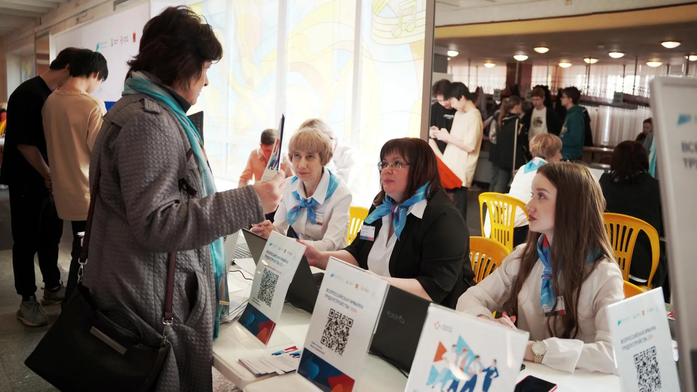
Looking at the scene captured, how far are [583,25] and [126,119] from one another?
3543 mm

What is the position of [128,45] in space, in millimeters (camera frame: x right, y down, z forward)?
(-3150, -2156, 7859)

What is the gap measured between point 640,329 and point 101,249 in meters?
1.28

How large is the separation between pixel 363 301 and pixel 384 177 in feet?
3.39

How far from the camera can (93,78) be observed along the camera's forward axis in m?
3.74

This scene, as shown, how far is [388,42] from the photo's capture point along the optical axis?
15.6ft

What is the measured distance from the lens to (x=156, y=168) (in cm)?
130

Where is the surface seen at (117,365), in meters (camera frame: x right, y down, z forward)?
(-0.59, 0.43, 1.39)

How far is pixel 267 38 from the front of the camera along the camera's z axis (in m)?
6.23

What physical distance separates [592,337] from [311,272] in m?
0.90

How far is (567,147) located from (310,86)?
266cm

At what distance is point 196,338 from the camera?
4.77 feet

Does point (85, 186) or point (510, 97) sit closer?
point (85, 186)

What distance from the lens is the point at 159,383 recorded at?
1370 millimetres

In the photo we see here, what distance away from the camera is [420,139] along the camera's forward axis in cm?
218

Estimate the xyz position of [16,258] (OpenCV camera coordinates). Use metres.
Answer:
(-2.26, 0.43, 3.73)

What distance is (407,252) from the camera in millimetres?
2178

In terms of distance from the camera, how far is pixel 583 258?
5.78ft

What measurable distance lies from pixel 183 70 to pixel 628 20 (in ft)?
11.0

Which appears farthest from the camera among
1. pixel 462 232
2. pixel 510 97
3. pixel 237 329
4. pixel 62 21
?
pixel 62 21

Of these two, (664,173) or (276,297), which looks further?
(276,297)

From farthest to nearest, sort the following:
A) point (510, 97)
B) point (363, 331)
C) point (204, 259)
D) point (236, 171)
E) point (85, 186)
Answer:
point (236, 171) → point (510, 97) → point (85, 186) → point (204, 259) → point (363, 331)

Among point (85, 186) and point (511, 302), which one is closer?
point (511, 302)
